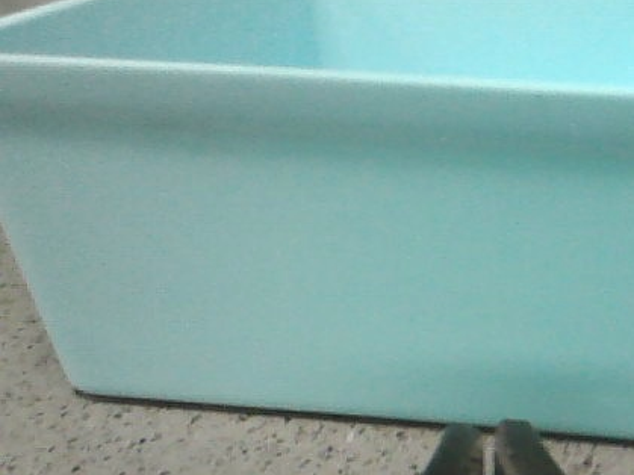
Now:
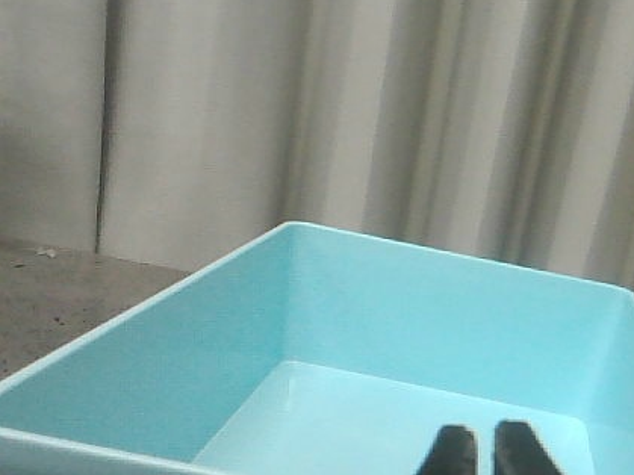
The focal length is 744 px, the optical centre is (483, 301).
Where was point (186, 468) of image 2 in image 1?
[190, 70]
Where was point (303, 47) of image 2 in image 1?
out of view
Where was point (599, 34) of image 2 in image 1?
out of view
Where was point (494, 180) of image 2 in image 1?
out of view
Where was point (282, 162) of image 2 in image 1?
out of view
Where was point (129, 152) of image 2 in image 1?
out of view
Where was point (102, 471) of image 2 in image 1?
[93, 88]
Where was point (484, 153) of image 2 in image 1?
out of view
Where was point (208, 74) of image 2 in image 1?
out of view
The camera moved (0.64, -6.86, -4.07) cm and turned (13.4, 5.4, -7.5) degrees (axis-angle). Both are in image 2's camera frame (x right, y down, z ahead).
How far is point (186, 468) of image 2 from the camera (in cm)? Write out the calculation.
In image 1: (190, 70)
Lens distortion: small
Without the rotation = (190, 70) rotated by (-13.4, -5.4, 7.5) degrees = (144, 205)
Disparity in y = 205 - 468 = -263 px
Pixels from centre = 205 - 301 = -96 px
Depth = (focal length * move down - pixels from centre * move ahead) / disparity = (744 * (-6.86) - (-96) * (-4.07)) / (-263) = (-5103.84 - 390.72) / (-263) = -5494.56 / (-263) = 20.9 cm
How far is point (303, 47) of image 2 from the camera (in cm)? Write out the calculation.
In image 1: out of view, so can't triangulate
Estimated depth ~ 66.0 cm
